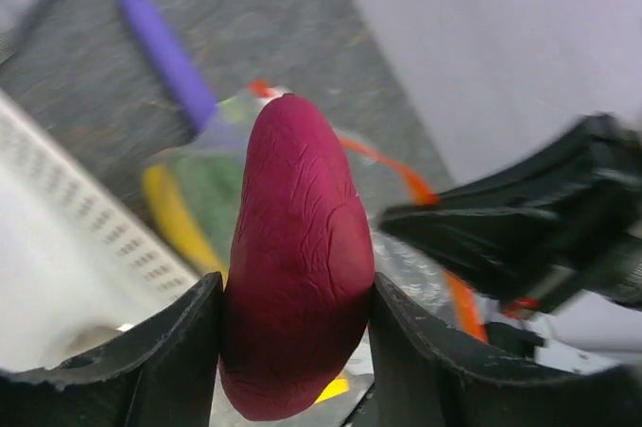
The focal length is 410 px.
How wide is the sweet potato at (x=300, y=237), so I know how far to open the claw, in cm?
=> around 4.7cm
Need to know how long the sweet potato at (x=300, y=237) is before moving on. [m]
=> around 0.104m
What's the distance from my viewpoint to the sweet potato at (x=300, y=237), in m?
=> around 0.123m
